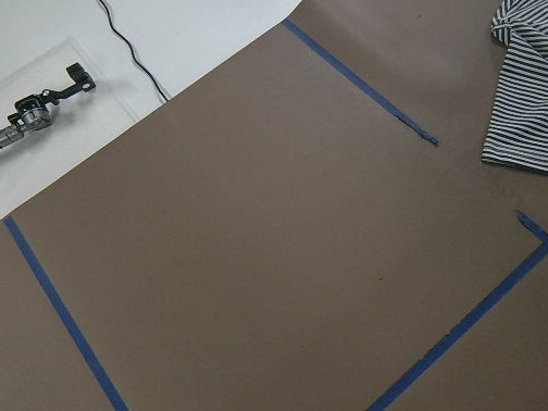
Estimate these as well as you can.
Question: Between pixel (x=495, y=325) and pixel (x=243, y=195), which is nearer the lens?
Answer: pixel (x=495, y=325)

Question: farther from camera: pixel (x=67, y=387) than pixel (x=340, y=4)? Yes or no?
Answer: no

Question: Taking depth into account, what's the distance between pixel (x=40, y=181) and pixel (x=243, y=195)? Round it. Say it as you would aloud.
Answer: thirty-three centimetres

Question: What's the distance to pixel (x=233, y=347) from the camera position? Round it. Say it as you would aloud.
Answer: forty-eight centimetres

Question: In this image, is pixel (x=40, y=181) over 110 centimetres away from the camera? Yes or no?
Answer: no

Question: Estimate the camera's range to pixel (x=113, y=109). Round it. Say it as you would aloud.
Answer: seventy-four centimetres

Question: How far apart are pixel (x=233, y=347) and pixel (x=113, y=109) in real space, point to point? Round it. Say it as you would aloud.
Answer: forty-three centimetres

